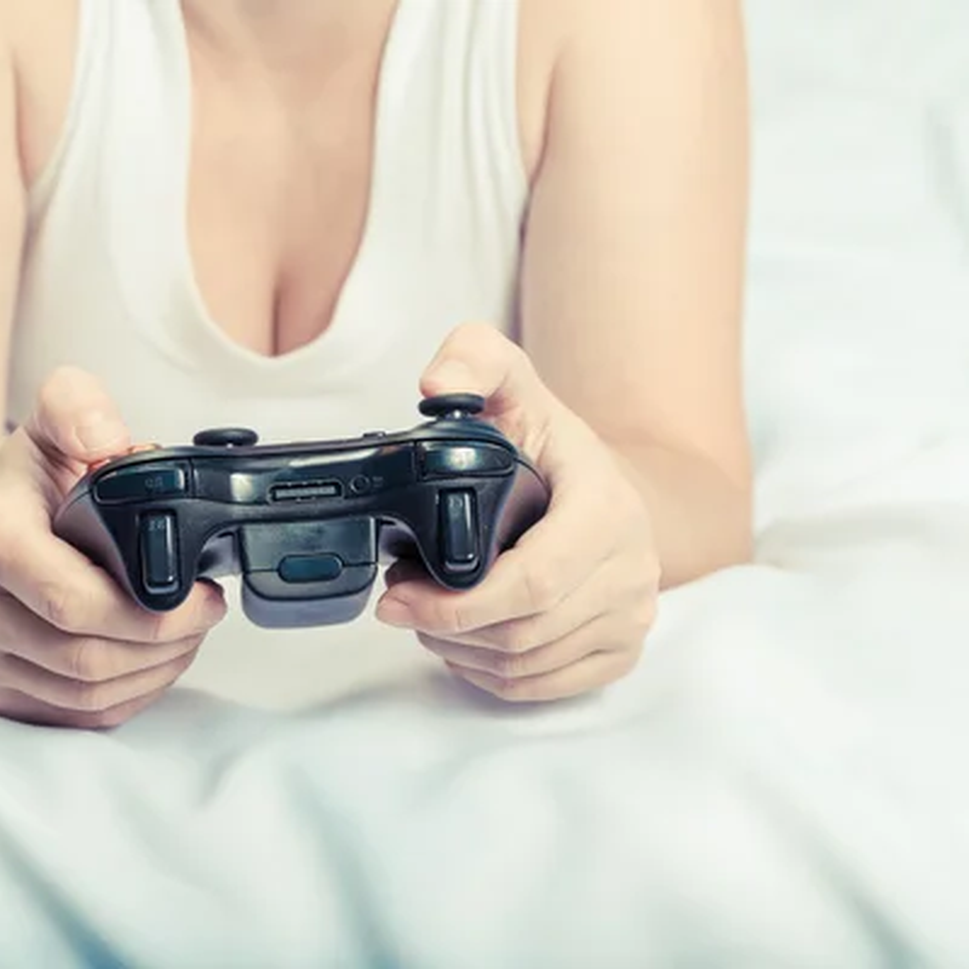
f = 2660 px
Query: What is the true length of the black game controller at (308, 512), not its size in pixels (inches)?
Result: 6.0 in
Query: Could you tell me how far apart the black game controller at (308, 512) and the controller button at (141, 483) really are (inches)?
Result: 2.1 in
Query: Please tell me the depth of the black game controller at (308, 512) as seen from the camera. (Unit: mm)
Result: 832 mm
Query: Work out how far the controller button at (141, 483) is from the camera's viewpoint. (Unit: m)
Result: 0.825 m
